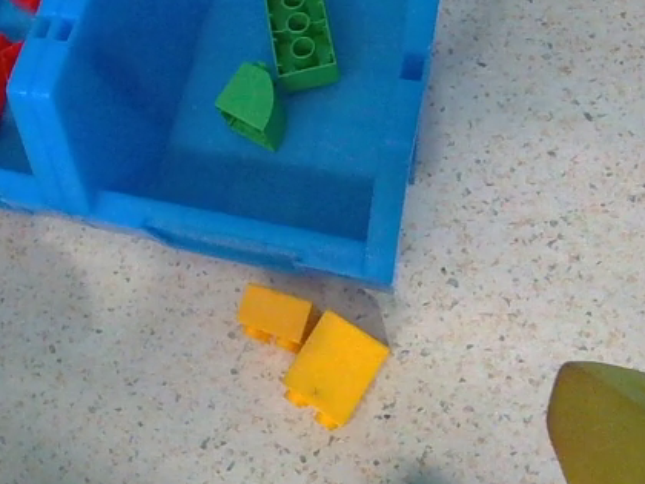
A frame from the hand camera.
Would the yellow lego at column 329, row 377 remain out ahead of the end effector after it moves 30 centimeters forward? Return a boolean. false
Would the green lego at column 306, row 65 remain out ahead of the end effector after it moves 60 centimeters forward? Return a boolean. false
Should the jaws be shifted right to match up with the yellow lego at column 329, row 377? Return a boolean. true
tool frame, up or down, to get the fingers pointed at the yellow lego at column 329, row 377 down
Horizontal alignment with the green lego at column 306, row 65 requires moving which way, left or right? right
